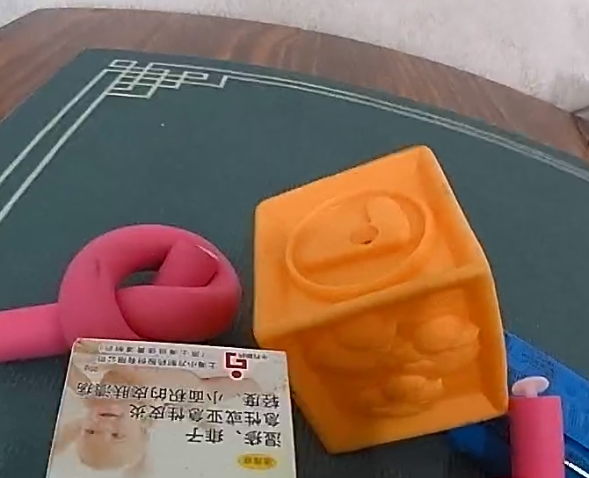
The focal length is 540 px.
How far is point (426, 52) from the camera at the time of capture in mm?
577

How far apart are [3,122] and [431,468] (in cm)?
27.6

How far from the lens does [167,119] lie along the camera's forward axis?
29.8 cm

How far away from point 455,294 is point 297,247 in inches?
1.63

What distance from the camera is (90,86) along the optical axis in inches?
12.93

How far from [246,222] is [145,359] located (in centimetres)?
13.1

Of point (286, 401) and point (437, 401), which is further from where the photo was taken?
point (437, 401)

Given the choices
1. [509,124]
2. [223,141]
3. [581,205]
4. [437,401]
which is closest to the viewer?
[437,401]

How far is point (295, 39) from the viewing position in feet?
1.69

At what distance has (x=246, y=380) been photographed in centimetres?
10.1

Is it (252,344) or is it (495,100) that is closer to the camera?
(252,344)

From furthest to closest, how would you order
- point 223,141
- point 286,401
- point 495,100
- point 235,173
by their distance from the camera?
1. point 495,100
2. point 223,141
3. point 235,173
4. point 286,401

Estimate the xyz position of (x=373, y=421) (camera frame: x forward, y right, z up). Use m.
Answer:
(0.135, 0.022, -0.046)

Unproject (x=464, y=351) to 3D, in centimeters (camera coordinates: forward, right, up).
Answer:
(11.9, 4.0, -2.3)

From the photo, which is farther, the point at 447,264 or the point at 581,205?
the point at 581,205

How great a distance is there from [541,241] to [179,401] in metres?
0.25

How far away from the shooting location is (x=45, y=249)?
7.47 inches

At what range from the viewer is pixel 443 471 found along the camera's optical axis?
147mm

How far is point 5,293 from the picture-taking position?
0.17 metres

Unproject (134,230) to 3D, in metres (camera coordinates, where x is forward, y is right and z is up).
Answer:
(0.163, -0.049, 0.003)

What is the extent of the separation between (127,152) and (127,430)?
0.20 meters

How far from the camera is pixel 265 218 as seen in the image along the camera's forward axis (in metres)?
0.15

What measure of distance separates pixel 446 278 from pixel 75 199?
16.8 centimetres
